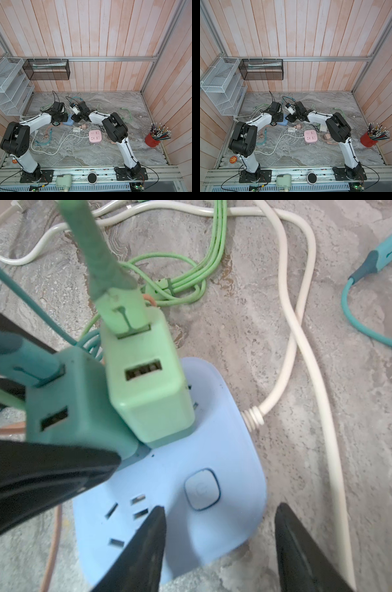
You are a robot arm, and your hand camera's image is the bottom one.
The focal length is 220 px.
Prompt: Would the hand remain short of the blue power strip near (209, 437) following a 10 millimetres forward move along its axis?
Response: Yes

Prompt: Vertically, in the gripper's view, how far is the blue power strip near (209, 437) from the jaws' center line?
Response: 19 millimetres up

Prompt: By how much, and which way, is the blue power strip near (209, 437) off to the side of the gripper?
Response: 2 millimetres left

